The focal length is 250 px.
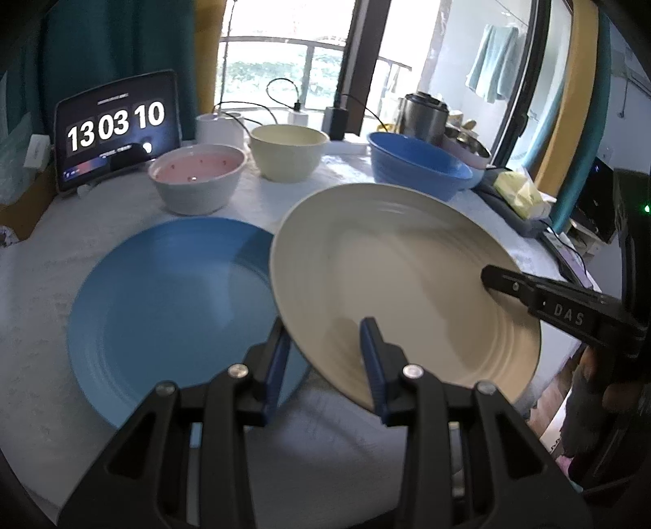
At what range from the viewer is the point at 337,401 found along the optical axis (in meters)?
0.151

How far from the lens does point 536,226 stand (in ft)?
1.211

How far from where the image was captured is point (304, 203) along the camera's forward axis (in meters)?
0.168

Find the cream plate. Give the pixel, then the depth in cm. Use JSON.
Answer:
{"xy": [391, 260], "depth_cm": 18.7}

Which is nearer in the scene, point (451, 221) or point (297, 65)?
point (451, 221)

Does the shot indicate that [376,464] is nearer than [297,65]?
Yes

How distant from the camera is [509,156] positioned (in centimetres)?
88.0

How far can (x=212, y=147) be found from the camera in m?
0.288

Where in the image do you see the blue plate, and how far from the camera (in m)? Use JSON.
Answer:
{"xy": [174, 304], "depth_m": 0.171}

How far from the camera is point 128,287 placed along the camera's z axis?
0.164 meters

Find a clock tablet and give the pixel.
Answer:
(116, 130)

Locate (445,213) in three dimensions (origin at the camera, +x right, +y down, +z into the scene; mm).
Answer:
(112, -46, 208)

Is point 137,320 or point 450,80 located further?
point 450,80

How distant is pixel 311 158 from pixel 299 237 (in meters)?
0.209

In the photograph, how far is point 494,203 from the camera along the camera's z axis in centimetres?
42.3

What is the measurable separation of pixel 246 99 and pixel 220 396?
213.0 cm

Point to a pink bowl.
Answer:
(198,179)

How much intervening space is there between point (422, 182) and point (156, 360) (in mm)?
330

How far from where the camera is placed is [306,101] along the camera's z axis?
177.2 centimetres

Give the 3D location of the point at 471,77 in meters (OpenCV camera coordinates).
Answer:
(1.152, -1.440, 1.280)

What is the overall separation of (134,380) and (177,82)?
0.467 meters

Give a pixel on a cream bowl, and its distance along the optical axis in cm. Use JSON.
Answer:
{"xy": [288, 156], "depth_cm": 30.6}
